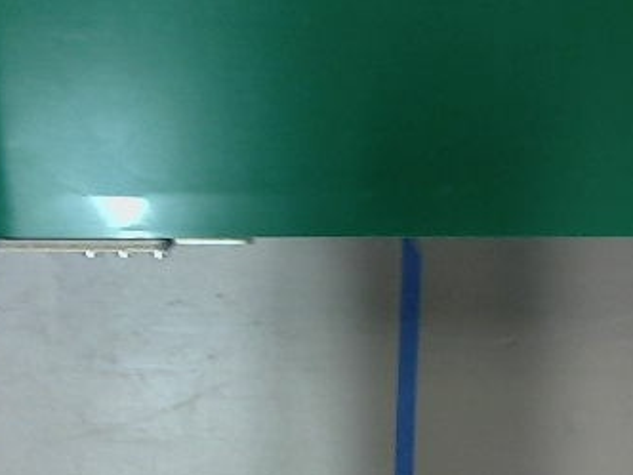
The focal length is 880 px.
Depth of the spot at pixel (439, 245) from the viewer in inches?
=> 17.3in.
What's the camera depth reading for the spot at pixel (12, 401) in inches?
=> 18.0in.
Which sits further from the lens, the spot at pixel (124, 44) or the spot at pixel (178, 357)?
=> The spot at pixel (178, 357).
